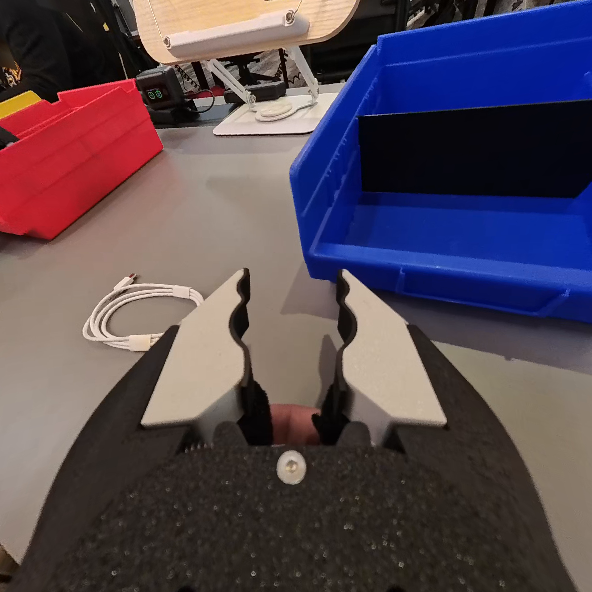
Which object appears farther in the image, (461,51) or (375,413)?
(461,51)

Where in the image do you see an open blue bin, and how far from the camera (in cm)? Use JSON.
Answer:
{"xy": [448, 272], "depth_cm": 14.1}

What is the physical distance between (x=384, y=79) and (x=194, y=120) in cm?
44.5

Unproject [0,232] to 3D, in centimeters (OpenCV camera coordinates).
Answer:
(-47.6, -10.1, 40.0)

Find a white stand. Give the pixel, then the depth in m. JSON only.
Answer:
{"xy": [272, 118], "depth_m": 0.454}

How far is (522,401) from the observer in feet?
0.462

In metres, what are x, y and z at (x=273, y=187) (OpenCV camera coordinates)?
(-0.029, -0.143, 0.328)

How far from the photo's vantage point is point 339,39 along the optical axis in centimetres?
127.6

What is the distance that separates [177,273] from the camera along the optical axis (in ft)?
0.860

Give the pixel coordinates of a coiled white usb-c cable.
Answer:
(141, 314)

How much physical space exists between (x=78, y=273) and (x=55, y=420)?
17.9cm

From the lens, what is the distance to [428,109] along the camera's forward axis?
305mm

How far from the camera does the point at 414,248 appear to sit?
0.714ft

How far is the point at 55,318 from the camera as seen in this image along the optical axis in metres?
0.256

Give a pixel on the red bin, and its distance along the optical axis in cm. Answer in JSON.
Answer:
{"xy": [73, 160], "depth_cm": 35.5}

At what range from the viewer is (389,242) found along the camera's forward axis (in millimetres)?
227

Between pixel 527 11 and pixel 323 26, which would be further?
pixel 323 26

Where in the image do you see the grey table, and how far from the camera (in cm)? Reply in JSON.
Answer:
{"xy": [208, 208], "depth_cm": 32.7}

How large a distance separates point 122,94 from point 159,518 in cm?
55.4

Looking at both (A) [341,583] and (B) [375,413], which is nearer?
(A) [341,583]

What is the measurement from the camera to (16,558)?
141 millimetres

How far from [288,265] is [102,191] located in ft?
1.223
